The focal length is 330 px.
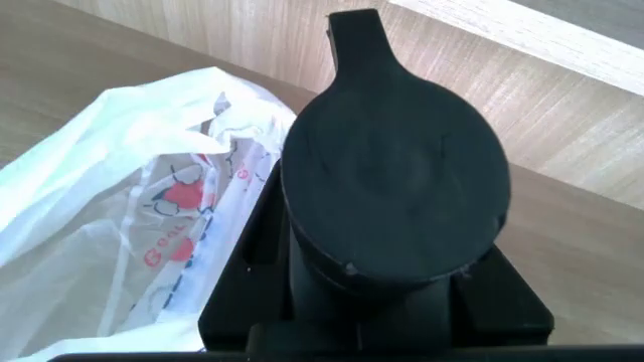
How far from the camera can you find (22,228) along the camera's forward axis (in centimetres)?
22.4

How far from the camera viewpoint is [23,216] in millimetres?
217

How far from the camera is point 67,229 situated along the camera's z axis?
291mm

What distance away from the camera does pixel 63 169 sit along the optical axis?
0.234 metres

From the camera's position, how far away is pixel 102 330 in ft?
0.896

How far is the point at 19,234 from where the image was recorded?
224mm

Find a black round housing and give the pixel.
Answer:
(392, 191)
